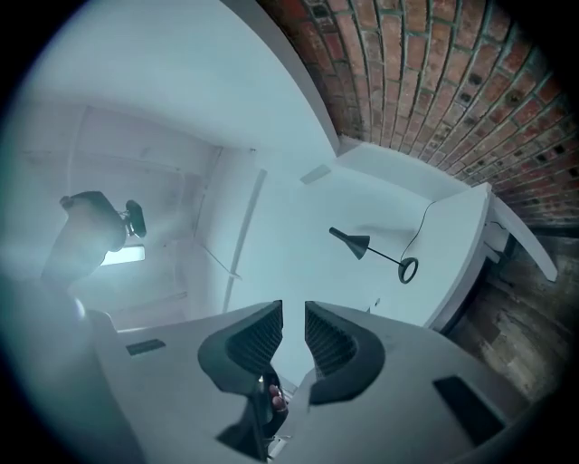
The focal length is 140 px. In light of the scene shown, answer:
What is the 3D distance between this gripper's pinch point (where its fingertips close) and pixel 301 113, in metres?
0.65

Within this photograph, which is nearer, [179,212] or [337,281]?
[337,281]

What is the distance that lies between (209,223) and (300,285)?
4.483ft

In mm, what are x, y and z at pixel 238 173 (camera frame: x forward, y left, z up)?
(1303, 593, 611)

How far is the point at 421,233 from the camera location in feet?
1.98

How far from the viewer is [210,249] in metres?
1.59

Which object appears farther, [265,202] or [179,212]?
[179,212]

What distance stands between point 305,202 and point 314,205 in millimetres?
78

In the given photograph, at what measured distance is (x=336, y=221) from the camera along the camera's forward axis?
3.063ft

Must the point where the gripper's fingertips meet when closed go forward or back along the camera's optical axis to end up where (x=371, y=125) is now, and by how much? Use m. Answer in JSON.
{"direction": "forward", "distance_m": 0.398}

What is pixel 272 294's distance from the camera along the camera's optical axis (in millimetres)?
1210

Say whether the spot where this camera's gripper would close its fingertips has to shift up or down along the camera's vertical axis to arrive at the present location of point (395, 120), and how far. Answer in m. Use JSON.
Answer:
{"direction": "up", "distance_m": 0.512}

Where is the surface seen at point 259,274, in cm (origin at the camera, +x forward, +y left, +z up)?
(128.1, 35.2, -41.4)

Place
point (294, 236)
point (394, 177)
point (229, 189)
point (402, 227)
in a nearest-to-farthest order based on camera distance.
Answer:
point (394, 177) < point (402, 227) < point (294, 236) < point (229, 189)

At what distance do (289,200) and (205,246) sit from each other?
135.8 centimetres

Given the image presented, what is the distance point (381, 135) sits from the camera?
0.54 m

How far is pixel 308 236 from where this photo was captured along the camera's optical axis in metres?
1.03

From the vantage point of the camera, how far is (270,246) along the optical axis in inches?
47.52

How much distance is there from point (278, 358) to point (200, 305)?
1550 millimetres

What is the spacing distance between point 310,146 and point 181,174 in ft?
5.15

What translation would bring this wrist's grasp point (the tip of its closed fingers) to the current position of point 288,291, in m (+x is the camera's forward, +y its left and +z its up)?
(1.024, 0.053, -0.465)

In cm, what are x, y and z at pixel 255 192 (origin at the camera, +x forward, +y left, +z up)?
(123.4, 37.3, 37.2)

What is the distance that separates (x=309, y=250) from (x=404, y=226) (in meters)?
0.68

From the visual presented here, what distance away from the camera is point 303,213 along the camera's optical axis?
1.05 meters

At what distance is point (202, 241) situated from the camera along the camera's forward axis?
1.68 meters

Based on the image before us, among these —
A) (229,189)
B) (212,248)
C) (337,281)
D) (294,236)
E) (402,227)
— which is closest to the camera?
(402,227)

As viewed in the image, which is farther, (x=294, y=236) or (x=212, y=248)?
(x=212, y=248)
